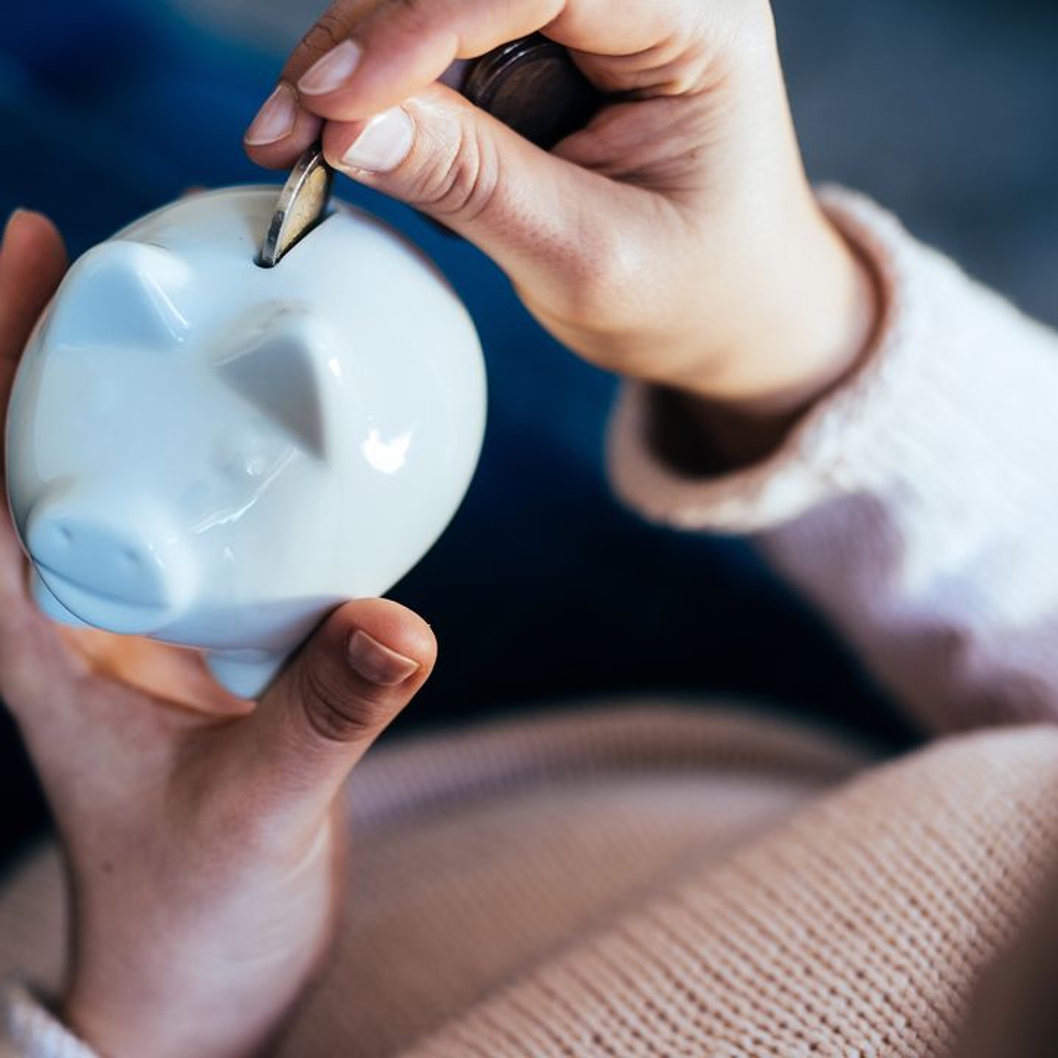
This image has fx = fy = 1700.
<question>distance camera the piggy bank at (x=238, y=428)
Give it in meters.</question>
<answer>0.264 meters</answer>
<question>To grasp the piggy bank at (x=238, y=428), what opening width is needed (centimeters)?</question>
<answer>8.0 centimeters</answer>
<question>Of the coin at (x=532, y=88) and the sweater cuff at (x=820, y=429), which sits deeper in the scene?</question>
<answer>The sweater cuff</answer>
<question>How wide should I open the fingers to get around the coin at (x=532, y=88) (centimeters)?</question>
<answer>2.5 centimeters</answer>
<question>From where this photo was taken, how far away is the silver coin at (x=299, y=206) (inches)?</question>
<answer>11.0 inches</answer>
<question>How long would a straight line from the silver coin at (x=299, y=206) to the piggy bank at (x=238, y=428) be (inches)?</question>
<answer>1.6 inches</answer>
